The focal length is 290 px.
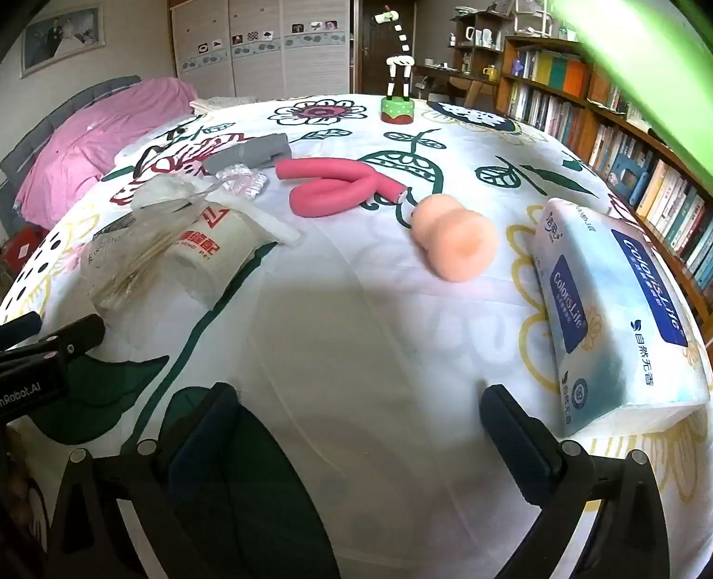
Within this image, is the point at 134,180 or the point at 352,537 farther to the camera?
the point at 134,180

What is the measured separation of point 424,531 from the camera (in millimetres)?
74

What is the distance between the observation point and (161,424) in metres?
0.096

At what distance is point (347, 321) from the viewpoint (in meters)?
0.133

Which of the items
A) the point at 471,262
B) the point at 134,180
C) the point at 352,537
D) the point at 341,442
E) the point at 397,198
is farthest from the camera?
the point at 134,180

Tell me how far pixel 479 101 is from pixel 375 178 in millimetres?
1800

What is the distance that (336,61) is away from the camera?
257.7 cm

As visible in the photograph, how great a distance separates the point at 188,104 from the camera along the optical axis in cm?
162.6

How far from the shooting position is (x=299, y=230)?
17.8 centimetres

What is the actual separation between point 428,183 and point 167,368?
22.1 centimetres

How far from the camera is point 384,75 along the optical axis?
345.6 centimetres

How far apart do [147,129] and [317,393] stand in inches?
73.23

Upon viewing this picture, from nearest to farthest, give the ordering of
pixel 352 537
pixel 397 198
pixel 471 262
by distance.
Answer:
pixel 352 537, pixel 471 262, pixel 397 198

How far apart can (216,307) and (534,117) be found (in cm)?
164.4

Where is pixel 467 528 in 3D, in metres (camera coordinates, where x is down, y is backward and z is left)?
(0.087, -0.073, -0.041)

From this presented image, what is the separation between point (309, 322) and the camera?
13.3cm

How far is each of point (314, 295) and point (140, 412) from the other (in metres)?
0.107

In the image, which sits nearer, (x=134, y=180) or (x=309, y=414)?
(x=309, y=414)

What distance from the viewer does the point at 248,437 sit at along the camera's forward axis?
0.317ft

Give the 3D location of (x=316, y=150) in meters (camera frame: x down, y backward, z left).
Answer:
(-0.137, -0.260, 0.039)

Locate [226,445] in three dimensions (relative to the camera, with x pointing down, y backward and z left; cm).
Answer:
(6.0, -9.3, 5.1)

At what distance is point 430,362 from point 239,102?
2.541 m

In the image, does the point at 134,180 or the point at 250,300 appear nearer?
the point at 250,300
